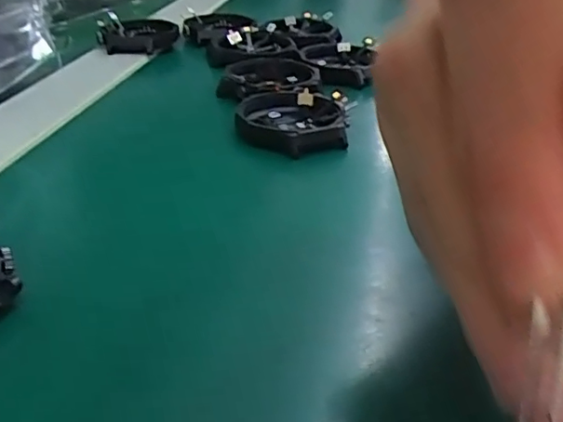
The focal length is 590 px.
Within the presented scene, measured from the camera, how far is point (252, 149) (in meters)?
0.26

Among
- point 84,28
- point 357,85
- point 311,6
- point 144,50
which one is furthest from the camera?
point 311,6

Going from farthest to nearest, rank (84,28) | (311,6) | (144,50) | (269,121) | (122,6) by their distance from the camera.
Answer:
(311,6) > (122,6) > (84,28) > (144,50) > (269,121)

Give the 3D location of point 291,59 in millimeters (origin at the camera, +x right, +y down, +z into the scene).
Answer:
(6, -87, 341)

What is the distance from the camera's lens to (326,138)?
10.04 inches

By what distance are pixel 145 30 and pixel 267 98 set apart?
164 mm

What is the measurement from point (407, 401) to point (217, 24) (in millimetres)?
321

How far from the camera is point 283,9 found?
67.7 centimetres

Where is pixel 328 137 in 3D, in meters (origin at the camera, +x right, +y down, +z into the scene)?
(0.020, -0.032, 0.255)

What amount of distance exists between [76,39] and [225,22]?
0.451 ft

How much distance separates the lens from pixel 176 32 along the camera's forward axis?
0.39 m

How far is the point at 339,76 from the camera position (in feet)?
1.08

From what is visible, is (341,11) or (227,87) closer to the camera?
(227,87)

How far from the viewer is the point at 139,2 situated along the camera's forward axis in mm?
563

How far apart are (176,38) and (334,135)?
7.16 inches

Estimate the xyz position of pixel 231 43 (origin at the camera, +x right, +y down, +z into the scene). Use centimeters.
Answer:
(-3.2, -10.8, 38.0)

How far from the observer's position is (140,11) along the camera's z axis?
56.3cm

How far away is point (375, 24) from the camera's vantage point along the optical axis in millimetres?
759

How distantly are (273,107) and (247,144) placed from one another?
0.123ft

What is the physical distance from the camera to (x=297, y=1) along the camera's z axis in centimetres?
69.3

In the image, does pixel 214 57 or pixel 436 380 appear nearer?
pixel 436 380

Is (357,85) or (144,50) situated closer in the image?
(357,85)

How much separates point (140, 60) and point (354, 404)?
0.25 meters
